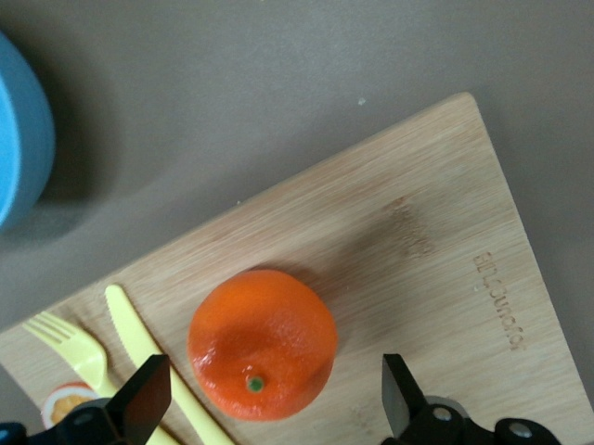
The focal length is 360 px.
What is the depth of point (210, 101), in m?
0.198
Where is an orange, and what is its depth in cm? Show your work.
Pixel: (262, 343)
Edges: (210, 398), (315, 293)
Size in pixels = sqrt((315 - 210)^2 + (398 - 293)^2) = 148 px
Actual size ≈ 7.2 cm
Distance from the camera = focal length * actual size / size in pixels = 360 * 7.2 / 148 = 17.5 cm
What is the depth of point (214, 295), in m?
0.184
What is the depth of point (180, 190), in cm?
21.2
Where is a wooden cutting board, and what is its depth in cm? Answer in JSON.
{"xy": [418, 240], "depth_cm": 20.2}
